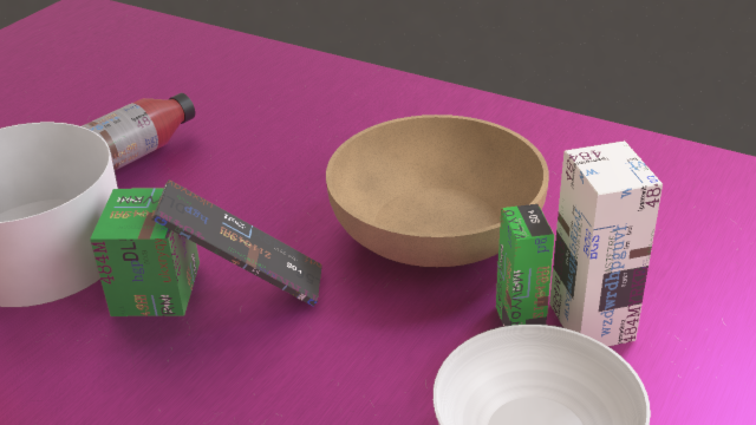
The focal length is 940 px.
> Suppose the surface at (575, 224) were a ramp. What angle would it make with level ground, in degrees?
90
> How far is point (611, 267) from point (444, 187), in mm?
257
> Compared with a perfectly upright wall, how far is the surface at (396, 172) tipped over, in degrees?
49
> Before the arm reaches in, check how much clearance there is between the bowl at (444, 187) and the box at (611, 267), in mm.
44
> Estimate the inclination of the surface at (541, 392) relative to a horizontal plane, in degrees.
27
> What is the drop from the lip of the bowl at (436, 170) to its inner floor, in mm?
57
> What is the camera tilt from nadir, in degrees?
54
